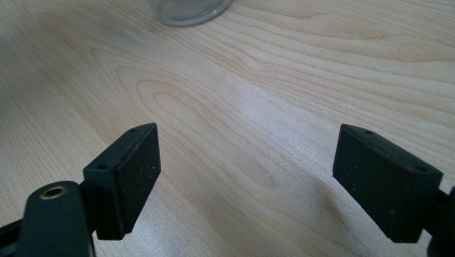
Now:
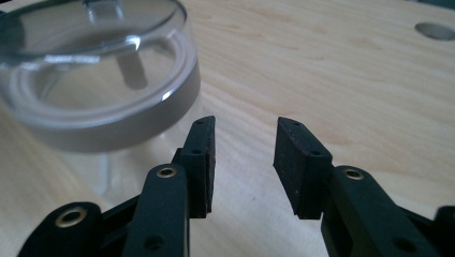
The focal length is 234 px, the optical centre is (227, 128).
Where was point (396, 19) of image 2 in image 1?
out of view
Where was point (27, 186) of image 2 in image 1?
[60, 109]
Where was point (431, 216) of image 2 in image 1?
out of view
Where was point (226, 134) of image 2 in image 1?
[242, 44]
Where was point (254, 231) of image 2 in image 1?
[270, 130]
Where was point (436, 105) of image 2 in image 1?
out of view
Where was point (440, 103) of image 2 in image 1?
out of view
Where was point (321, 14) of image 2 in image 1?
out of view
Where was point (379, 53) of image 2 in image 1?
out of view
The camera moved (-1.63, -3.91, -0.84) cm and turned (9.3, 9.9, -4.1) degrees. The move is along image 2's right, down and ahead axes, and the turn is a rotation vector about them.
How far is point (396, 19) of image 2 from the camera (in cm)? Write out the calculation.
In image 1: out of view, so can't triangulate
Depth by eye ~ 32.0 cm
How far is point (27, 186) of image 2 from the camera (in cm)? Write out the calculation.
In image 1: (60, 109)
Lens distortion: small
With the camera's turn undone = (60, 109) rotated by (-9.3, -9.9, 4.1) degrees = (-9, 132)
Disparity in y = 132 - 186 = -54 px
Pixels from centre = 132 - 128 = 4 px
Depth = (focal length * move down - pixels from centre * move ahead) / disparity = (234 * (-3.91) - 4 * (-0.84)) / (-54) = (-914.94 - (-3.36)) / (-54) = -911.58 / (-54) = 16.9 cm
